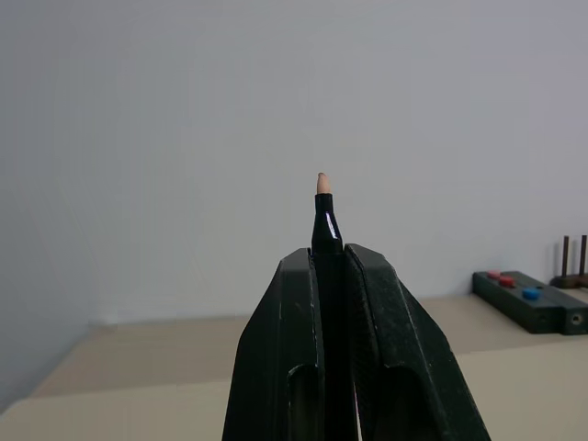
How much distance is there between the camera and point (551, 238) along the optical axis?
0.68 metres

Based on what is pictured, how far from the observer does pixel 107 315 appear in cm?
57.3

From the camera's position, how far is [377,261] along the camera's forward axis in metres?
0.08

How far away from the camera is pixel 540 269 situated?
69.3cm

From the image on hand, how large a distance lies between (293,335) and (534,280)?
67.8 cm

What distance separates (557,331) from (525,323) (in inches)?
1.52

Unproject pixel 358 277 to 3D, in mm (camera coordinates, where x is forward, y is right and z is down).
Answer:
(76, 13, 12)

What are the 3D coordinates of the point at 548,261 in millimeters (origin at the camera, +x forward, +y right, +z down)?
(692, 488, 79)

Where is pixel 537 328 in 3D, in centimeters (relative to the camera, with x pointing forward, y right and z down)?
(50.0, 33.8, 15.1)

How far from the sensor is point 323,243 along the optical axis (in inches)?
3.80

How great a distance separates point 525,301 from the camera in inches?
20.56

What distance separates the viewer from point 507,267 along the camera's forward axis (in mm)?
684

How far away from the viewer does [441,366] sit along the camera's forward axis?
59 millimetres

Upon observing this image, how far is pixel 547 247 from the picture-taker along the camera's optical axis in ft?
2.25
